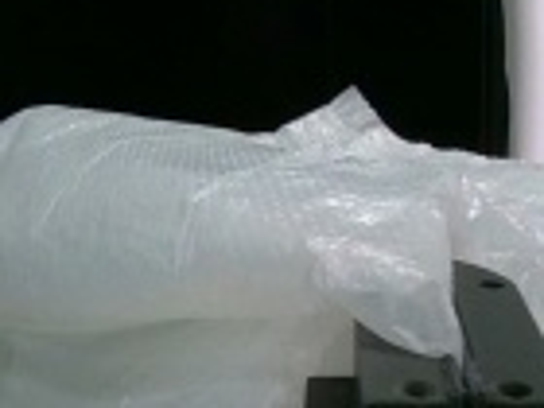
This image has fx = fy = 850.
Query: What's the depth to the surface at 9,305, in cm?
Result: It's about 14.1cm away.
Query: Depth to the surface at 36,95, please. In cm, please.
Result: The camera is 131.0cm from the surface at 36,95.
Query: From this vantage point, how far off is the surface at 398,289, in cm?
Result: It's roughly 9.8cm from the lens.
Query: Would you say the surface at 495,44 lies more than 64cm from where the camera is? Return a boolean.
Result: True
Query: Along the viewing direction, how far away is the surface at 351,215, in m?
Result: The surface at 351,215 sits about 0.117m away.
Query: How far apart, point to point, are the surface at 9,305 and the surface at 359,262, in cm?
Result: They're about 6.5cm apart.
